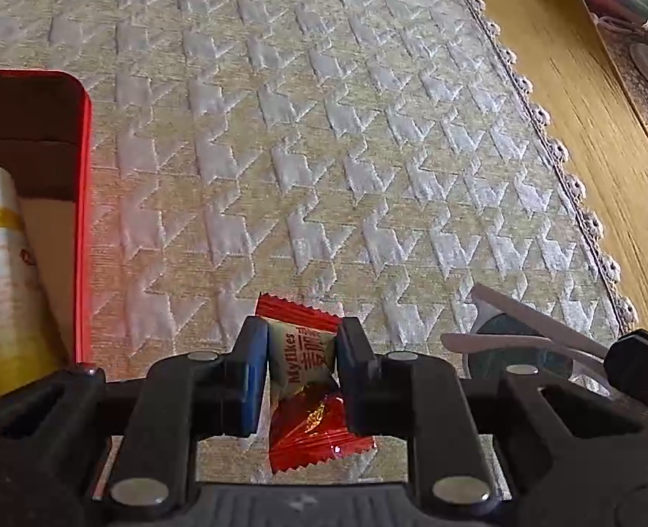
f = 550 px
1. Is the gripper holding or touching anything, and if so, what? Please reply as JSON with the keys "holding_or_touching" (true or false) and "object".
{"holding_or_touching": true, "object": "small red and cream wrapped candy"}
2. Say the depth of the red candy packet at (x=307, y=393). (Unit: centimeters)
13.6 cm
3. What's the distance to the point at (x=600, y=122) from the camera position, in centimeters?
46.3 cm
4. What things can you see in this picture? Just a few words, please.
Wrapped candy, red-edged box, yellow-and-white item, patterned tablecloth, wooden table, black gripper
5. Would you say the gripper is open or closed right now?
The gripper is partly closed, with a gap left between its jaws.
